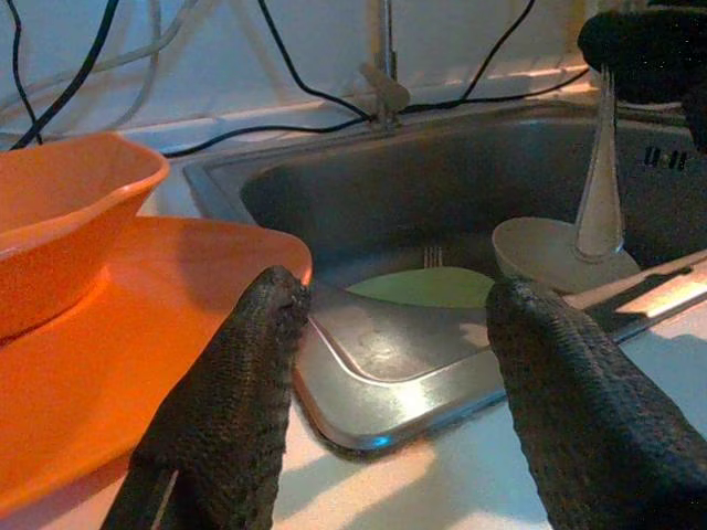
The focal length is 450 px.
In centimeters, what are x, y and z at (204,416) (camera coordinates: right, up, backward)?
(-2.2, -2.1, -6.2)

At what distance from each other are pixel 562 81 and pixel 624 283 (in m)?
0.636

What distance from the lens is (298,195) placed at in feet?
1.624

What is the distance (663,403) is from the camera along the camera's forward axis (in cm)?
6.1

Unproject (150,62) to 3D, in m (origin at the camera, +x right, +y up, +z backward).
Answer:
(-0.225, 0.219, -0.476)

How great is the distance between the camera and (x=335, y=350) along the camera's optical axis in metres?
0.180

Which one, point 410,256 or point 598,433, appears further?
point 410,256

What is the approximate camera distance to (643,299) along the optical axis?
7.80 inches

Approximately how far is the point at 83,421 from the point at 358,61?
1.771 ft

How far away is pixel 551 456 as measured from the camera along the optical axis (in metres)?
0.072

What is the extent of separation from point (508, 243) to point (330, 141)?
25.1 centimetres

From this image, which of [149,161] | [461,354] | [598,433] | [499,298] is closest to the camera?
[598,433]

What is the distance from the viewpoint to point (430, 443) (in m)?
0.142

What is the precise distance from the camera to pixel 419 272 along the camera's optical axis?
543 mm

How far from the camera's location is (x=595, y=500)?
0.198 feet

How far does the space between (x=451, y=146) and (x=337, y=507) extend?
51.3cm

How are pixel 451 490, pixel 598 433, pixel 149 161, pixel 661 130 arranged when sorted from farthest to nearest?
pixel 661 130
pixel 149 161
pixel 451 490
pixel 598 433

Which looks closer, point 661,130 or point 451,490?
point 451,490

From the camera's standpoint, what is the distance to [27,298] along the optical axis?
178mm

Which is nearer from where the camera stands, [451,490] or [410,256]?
[451,490]

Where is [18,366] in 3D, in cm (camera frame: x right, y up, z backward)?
(-13.7, -4.1, -17.8)

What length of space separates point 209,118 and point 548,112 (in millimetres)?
445

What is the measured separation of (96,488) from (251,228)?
16.3 centimetres
